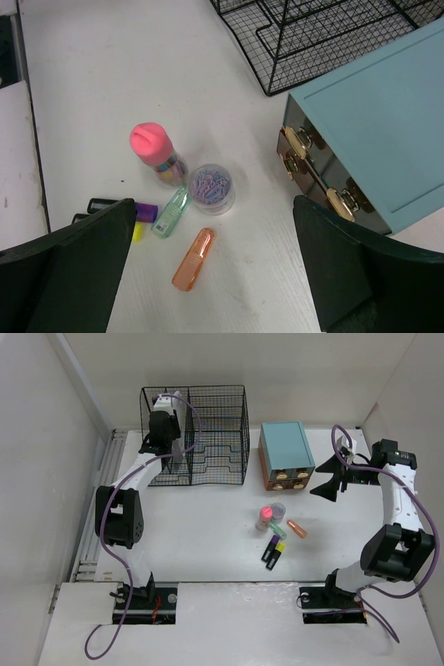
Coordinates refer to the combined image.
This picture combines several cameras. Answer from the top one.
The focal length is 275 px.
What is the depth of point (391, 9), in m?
0.497
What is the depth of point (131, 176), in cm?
42.5
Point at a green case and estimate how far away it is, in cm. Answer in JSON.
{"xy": [171, 211], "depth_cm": 38.6}
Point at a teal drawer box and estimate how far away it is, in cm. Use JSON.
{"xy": [374, 138], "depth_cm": 25.5}
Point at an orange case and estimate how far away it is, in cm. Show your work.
Pixel: (195, 259)
Edge pixels: (179, 289), (209, 229)
Size in the image = √((209 - 179)² + (289 - 229)²) = 67 px
True size ≈ 8.6 cm
Distance = focal length × true size / size in the image = 275 × 8.6 / 67 = 35.3 cm
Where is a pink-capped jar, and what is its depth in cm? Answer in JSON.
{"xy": [151, 142], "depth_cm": 29.6}
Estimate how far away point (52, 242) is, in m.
0.087
